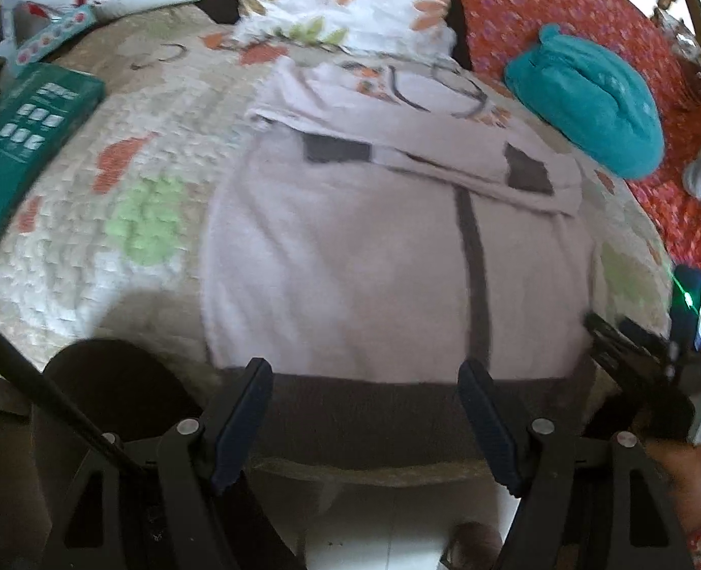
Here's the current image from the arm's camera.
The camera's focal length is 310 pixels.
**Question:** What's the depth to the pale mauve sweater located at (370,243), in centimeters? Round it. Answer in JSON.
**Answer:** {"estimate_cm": 25}

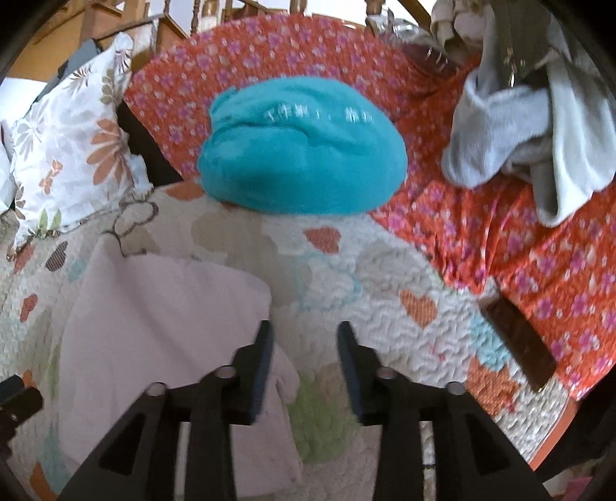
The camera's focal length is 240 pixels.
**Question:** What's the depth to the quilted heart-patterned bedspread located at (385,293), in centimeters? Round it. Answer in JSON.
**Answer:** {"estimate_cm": 29}

